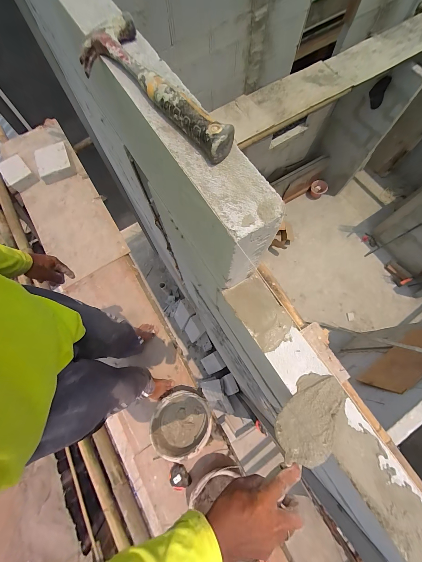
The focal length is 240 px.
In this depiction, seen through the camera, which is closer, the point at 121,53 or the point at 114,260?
the point at 121,53

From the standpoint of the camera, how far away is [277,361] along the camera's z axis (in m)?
0.400

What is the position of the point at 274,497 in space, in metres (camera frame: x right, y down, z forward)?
(0.086, 0.293, 0.321)

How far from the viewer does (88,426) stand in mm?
567

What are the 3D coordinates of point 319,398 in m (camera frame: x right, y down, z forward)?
(0.168, 0.181, 0.367)

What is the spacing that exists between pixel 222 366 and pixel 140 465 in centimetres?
180.0

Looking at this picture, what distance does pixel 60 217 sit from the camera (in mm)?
1544

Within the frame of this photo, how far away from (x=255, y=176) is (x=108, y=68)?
0.943ft

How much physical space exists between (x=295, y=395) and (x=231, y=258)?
0.831 ft

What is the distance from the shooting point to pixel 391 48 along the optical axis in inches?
72.51

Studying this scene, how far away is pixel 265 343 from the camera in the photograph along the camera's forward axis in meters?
0.410

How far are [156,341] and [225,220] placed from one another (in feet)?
3.616

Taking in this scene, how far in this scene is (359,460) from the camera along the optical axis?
0.355m

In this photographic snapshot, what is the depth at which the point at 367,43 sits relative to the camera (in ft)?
5.808

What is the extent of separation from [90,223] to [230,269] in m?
1.462

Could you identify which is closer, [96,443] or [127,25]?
[127,25]

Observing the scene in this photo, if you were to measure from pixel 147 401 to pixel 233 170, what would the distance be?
3.829 ft

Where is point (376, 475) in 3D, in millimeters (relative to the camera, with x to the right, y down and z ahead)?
(244, 286, 350)

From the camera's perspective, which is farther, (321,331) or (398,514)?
(321,331)

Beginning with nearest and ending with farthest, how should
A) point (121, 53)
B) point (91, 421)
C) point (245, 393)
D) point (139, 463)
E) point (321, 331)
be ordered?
point (121, 53) < point (91, 421) < point (139, 463) < point (321, 331) < point (245, 393)

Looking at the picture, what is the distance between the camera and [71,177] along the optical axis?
5.374ft

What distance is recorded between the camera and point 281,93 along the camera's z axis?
1961 mm

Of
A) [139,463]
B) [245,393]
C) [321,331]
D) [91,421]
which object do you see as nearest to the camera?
[91,421]
